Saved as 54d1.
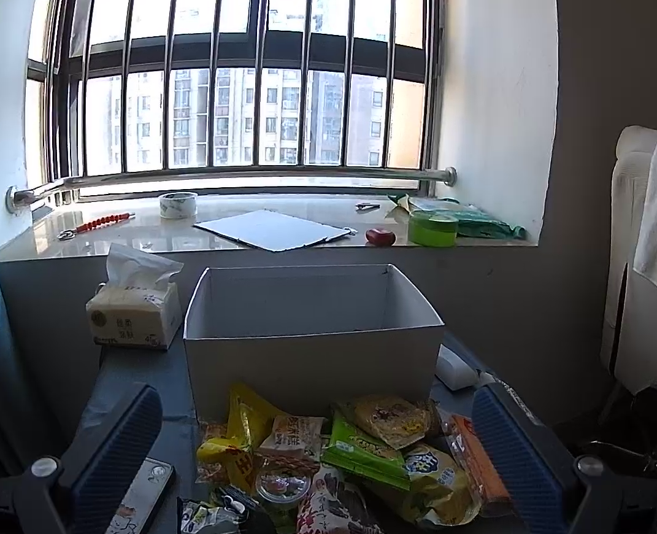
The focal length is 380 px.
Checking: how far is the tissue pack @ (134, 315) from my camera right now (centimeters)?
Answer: 50.5cm
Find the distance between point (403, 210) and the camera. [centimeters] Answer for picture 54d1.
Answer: 102.9cm
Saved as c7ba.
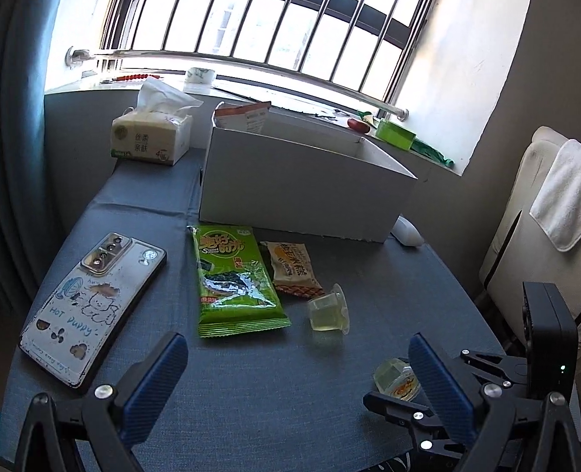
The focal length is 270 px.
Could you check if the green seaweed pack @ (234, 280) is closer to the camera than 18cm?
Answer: no
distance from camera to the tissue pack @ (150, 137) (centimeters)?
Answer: 39.2cm
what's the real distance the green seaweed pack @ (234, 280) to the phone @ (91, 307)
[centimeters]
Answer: 13.3cm
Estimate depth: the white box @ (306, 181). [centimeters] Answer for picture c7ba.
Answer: 32.0cm
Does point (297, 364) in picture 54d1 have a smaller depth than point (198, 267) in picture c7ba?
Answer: no
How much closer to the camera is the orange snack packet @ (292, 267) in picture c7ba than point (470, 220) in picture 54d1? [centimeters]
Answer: 54.3cm
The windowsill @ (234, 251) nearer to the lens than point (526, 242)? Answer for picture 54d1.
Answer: yes
